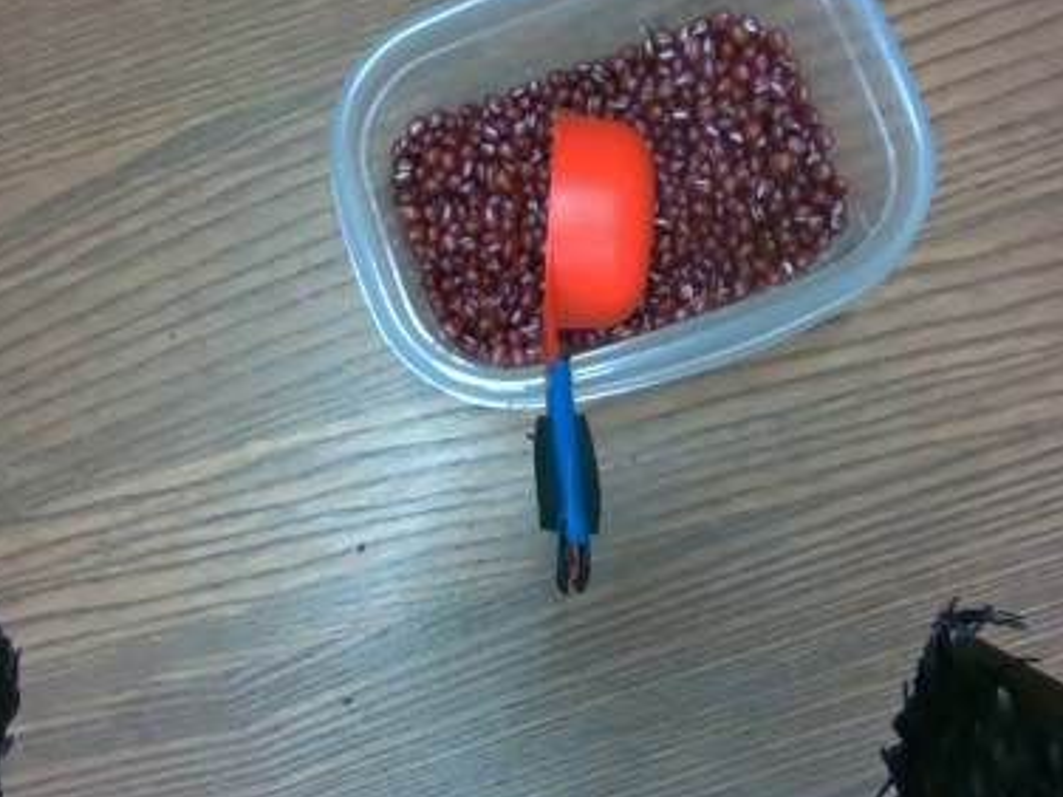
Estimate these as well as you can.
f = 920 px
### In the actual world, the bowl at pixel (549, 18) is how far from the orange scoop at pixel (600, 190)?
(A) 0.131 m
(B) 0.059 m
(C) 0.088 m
B

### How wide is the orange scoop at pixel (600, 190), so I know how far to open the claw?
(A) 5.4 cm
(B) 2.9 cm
B

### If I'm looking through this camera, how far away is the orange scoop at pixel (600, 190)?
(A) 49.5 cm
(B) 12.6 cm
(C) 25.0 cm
C

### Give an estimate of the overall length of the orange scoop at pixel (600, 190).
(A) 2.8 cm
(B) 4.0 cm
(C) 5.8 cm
C

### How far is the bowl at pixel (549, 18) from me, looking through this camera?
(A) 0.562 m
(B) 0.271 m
B

